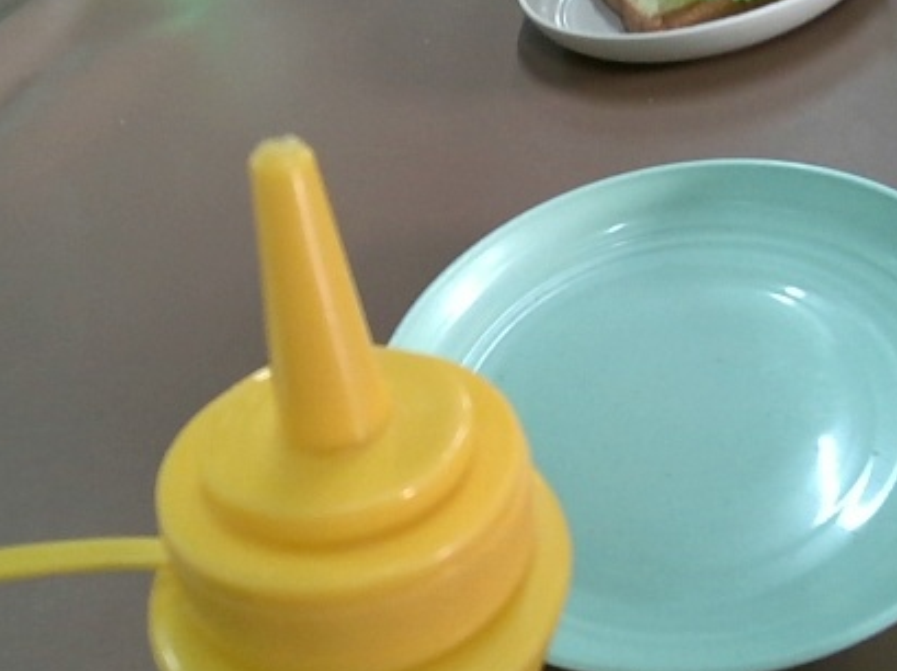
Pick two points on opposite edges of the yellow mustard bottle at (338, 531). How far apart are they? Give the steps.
Physical size ≈ 4.5 cm
Opposite edges: (159, 481), (564, 595)
Apparent size = √((564 − 159)² + (595 − 481)²) = 421 px
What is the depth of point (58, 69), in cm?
68.5
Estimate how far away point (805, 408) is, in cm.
25.8
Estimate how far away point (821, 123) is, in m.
0.356
